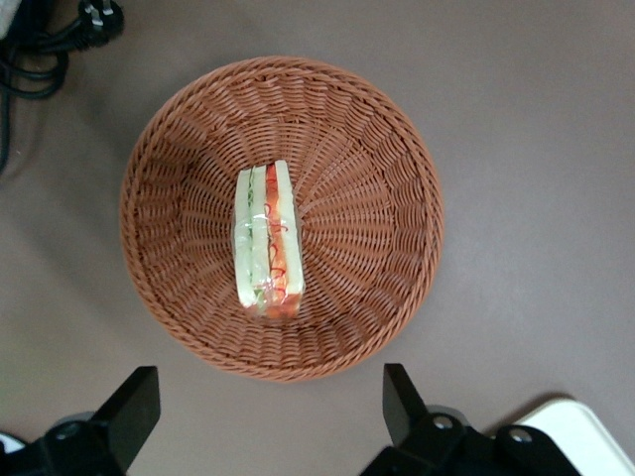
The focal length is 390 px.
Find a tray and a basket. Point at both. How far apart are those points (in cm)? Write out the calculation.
Tray: at (580, 435), depth ~ 41.2 cm
Basket: at (382, 198), depth ~ 38.1 cm
Offset in the image plane ~ 33.3 cm
Depth offset = 41.2 - 38.1 = 3.1 cm
Straight-line distance = sqrt(offset in the image plane**2 + depth offset**2) = sqrt(33.3**2 + 3.1**2) = 33.4 cm
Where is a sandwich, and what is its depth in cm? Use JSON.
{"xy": [266, 244], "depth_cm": 32.0}
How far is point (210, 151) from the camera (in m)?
0.380
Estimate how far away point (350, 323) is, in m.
0.384
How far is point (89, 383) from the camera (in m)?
0.436
